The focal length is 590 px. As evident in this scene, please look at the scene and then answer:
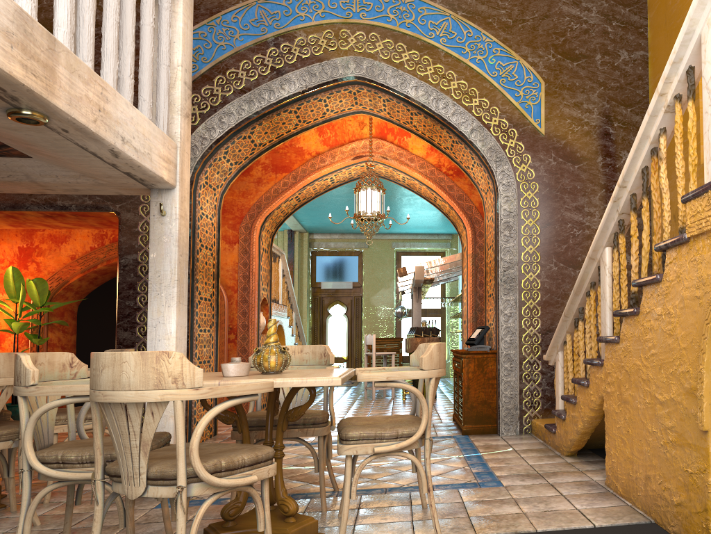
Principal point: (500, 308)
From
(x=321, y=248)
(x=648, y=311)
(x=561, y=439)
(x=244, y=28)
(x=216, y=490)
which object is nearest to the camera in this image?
(x=216, y=490)

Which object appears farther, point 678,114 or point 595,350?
point 595,350

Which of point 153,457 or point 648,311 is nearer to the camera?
point 153,457

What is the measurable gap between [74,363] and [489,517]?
8.90 feet

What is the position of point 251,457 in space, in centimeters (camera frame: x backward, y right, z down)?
(-283, -117, 71)

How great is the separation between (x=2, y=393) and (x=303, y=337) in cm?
1120

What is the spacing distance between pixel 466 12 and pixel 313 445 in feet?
18.4

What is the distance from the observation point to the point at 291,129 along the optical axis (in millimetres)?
7885

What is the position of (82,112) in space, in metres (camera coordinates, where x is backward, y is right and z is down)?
(-3.41, -2.41, -1.13)

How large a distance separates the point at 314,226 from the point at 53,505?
12856mm

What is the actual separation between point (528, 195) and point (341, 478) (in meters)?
4.10

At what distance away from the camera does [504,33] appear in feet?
24.8

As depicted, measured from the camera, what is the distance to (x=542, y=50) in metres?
7.62

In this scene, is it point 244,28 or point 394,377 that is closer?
point 394,377

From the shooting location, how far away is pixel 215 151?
702cm

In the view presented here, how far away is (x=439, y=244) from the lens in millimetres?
18252

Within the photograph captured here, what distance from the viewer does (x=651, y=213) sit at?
305 inches

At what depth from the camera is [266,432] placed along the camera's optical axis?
372 centimetres

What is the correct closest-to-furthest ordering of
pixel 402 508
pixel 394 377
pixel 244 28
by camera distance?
pixel 394 377 < pixel 402 508 < pixel 244 28

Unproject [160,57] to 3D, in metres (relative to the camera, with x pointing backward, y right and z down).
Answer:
(-4.64, -2.69, -1.98)

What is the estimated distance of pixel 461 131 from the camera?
740 centimetres

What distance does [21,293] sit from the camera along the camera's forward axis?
8.90m

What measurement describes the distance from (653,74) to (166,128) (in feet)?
18.9
